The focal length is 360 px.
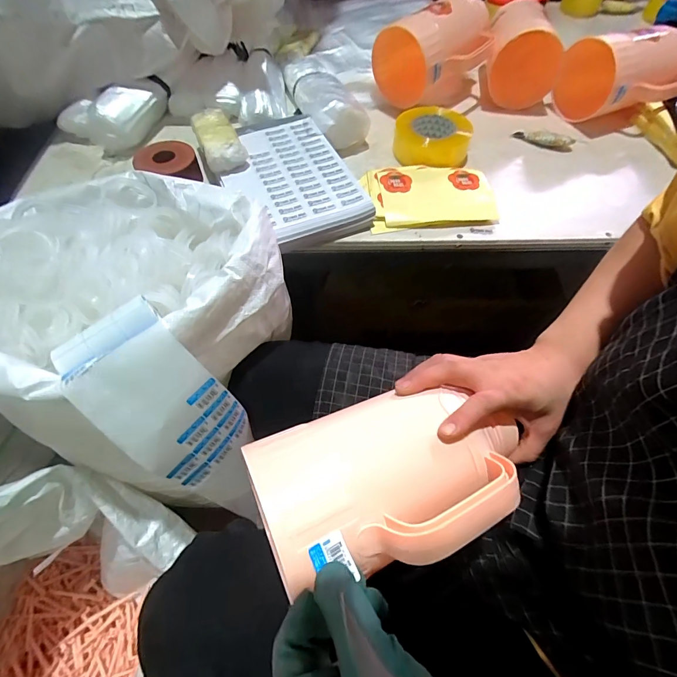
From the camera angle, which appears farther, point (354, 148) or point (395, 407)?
point (354, 148)

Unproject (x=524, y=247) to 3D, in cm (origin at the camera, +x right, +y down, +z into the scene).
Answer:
(30.8, -15.0, 60.2)

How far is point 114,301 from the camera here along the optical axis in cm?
43.8

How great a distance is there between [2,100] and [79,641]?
1.07 m

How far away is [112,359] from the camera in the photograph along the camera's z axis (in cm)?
35.1

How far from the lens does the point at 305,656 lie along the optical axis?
0.715 feet

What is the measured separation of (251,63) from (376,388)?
30.27 inches

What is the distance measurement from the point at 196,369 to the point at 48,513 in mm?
431

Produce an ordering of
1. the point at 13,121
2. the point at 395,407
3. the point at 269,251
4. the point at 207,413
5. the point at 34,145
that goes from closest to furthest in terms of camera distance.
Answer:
the point at 395,407 < the point at 207,413 < the point at 269,251 < the point at 13,121 < the point at 34,145

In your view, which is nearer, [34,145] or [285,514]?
[285,514]

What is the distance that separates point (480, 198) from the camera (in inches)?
24.52

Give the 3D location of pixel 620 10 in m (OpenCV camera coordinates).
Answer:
(0.825, -0.957, 1.066)

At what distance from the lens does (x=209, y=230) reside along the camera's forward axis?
0.50m

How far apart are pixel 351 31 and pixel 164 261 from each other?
0.82 metres

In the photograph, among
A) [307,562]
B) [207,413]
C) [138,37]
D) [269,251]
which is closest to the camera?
[307,562]

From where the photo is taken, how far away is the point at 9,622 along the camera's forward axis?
2.522ft

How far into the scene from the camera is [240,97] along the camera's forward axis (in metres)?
0.74

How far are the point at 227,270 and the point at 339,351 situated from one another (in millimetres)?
184

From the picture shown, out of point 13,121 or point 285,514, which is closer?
point 285,514

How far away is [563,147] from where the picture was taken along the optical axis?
70.5cm

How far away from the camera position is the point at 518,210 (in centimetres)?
61.1

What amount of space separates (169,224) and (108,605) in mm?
809

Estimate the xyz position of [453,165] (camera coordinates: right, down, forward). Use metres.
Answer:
(0.211, -0.317, 0.670)
